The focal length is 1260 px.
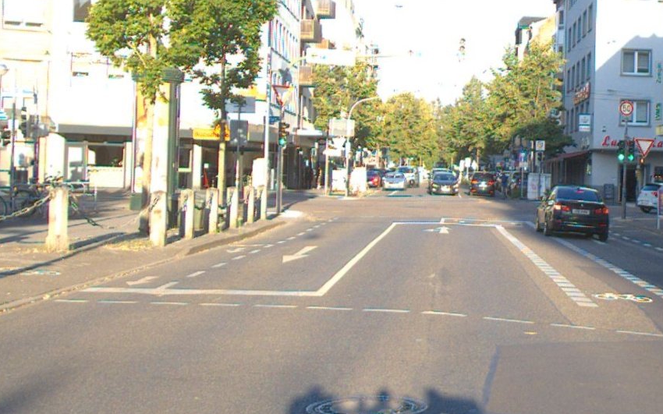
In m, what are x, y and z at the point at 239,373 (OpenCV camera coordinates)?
(-0.68, 1.19, 9.64)

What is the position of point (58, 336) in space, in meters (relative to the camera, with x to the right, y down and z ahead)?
(-2.49, 1.13, 12.07)

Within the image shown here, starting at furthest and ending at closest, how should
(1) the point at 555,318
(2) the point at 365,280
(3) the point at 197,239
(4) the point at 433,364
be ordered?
1. (3) the point at 197,239
2. (2) the point at 365,280
3. (1) the point at 555,318
4. (4) the point at 433,364

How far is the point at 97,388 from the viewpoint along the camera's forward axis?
917 cm

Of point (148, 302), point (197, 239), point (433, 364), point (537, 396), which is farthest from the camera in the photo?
point (197, 239)

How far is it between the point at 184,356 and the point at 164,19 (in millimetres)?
17896

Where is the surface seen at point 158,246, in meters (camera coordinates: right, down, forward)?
(-3.35, 0.74, 25.32)

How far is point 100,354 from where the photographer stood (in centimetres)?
1097

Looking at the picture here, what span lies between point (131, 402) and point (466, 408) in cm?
223

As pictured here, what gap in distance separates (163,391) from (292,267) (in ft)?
38.3

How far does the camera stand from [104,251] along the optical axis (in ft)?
78.0

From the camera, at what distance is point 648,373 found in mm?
9599

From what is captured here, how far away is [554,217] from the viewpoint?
34420mm

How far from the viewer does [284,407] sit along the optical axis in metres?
8.18

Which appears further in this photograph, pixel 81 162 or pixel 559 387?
pixel 81 162

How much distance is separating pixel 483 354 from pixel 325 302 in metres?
4.54

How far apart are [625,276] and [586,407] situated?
41.9 feet

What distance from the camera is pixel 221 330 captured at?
12.3 metres

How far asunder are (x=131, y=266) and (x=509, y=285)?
279 inches

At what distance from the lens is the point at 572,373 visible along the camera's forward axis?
9.45 meters

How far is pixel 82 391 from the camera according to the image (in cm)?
907

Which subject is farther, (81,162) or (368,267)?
(81,162)

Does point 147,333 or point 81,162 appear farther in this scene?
point 81,162
